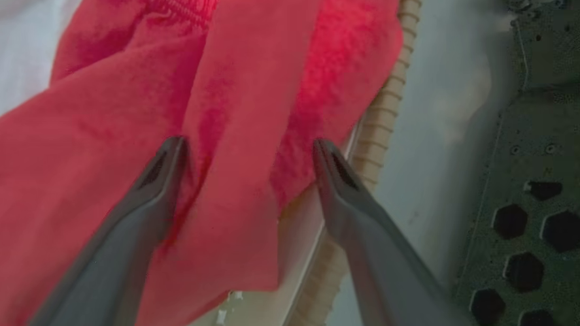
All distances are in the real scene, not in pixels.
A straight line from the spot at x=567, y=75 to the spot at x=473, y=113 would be 3 in long.
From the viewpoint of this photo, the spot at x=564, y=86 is 11 in away.
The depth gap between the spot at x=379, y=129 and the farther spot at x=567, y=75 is 6 in.
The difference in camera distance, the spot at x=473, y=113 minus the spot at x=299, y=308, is 8 in.
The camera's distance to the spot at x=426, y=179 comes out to 12 in.
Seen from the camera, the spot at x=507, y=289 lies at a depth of 10 in.
